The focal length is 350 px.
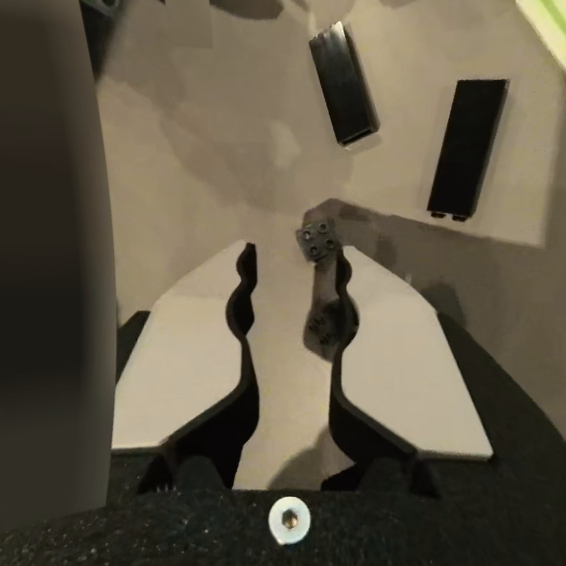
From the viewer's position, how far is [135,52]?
8.72 inches

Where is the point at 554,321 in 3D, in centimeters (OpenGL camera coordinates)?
(9.8, -1.4, -12.5)

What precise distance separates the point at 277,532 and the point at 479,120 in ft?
0.458

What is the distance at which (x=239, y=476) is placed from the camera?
20.8 centimetres

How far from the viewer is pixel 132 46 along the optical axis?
0.222 metres

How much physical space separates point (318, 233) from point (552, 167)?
0.091 m

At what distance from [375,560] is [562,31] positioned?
0.161m

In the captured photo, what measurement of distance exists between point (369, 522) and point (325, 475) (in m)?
0.144

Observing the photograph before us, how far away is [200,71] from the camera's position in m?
0.197

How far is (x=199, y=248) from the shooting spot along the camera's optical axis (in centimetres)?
20.9

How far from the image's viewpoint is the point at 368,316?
0.091 meters

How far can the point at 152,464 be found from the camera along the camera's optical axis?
62 mm

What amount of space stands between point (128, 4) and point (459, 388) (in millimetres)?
280

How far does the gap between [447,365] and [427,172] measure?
0.307ft

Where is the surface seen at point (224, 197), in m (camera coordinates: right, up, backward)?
(-0.032, 0.048, -0.196)

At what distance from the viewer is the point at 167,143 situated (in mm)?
214

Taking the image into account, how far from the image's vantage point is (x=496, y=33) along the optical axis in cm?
12.6

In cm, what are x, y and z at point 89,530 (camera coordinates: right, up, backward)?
(-2.6, -3.4, -5.0)
